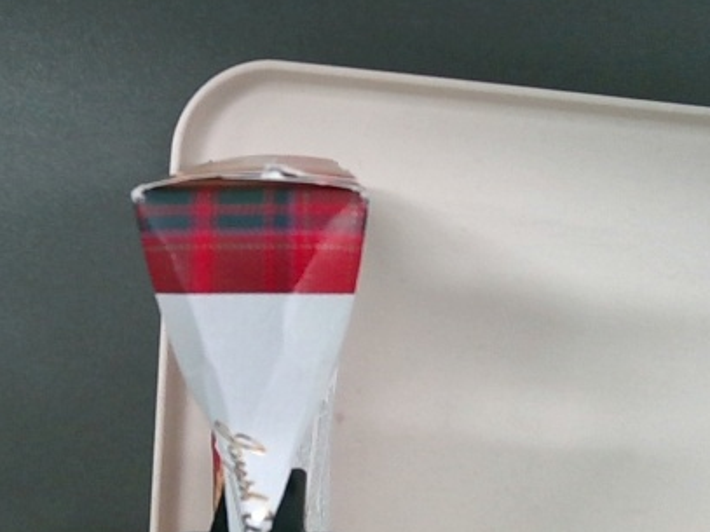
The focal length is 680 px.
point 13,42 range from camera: 23.1cm
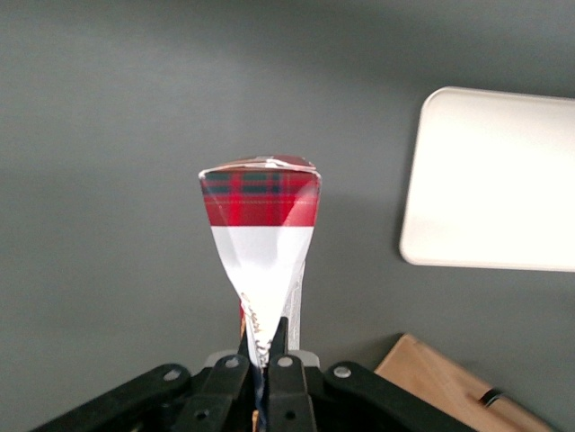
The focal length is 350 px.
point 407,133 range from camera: 50.9cm
